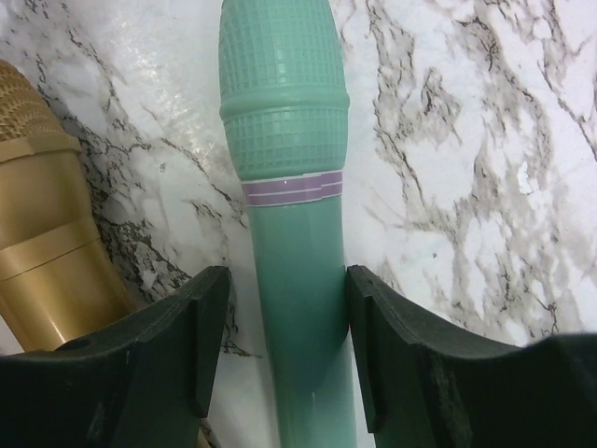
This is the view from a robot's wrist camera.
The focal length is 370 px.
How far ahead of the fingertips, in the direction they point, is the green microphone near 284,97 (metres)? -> 0.019 m.
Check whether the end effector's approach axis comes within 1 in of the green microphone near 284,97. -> No.
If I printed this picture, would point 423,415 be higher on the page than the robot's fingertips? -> No.
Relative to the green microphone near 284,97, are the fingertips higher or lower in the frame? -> Lower.
